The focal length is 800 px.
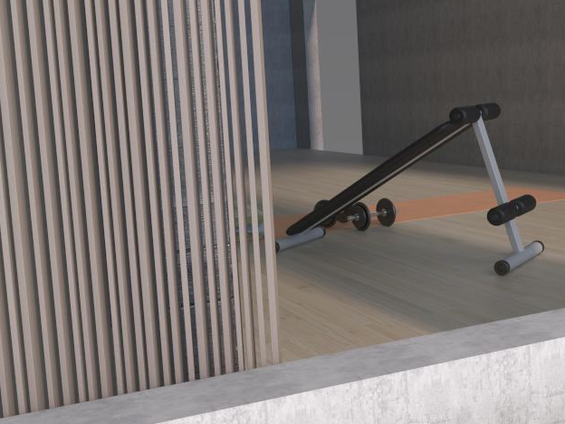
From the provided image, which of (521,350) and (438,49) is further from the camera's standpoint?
(438,49)

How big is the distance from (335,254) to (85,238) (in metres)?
2.65

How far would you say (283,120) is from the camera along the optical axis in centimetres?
1141

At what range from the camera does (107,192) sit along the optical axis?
66.5 inches

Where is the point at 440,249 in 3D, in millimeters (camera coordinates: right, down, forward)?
(817, 193, 4230)

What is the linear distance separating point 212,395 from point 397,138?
7633 mm

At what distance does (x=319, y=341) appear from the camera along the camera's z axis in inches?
112

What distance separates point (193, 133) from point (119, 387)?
0.58 m

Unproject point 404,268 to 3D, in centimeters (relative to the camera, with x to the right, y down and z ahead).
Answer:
(57, 27, 385)

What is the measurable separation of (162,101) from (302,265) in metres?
2.38

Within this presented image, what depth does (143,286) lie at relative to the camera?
1.74 m

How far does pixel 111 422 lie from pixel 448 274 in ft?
7.80

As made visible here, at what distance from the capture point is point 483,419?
189 centimetres

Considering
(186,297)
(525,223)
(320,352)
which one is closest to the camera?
(186,297)

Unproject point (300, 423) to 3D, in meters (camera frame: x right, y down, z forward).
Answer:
(0.04, 0.44, 1.69)

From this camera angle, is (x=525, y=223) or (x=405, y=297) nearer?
(x=405, y=297)

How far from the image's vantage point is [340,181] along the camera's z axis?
731 cm

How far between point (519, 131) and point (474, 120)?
3732mm

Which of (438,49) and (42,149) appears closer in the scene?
(42,149)

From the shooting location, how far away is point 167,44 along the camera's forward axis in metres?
1.69

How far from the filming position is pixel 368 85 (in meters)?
9.51

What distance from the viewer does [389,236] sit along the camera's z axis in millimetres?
4638

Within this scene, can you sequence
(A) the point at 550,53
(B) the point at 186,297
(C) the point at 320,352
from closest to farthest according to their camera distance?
(B) the point at 186,297 < (C) the point at 320,352 < (A) the point at 550,53
